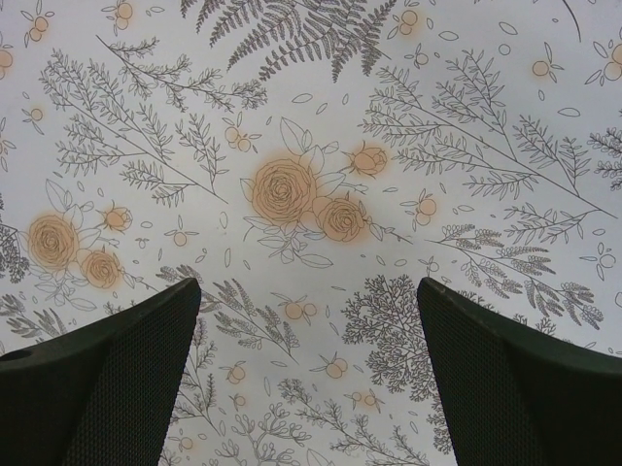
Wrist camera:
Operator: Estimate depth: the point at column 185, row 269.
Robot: 256 mm from the camera.
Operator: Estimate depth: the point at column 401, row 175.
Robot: 228 mm from the camera.
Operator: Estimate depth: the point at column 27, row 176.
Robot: 265 mm from the camera.
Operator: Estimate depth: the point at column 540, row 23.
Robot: 208 mm from the camera.
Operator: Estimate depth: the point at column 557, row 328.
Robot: 226 mm from the camera.
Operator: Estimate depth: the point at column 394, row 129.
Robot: 226 mm from the camera.
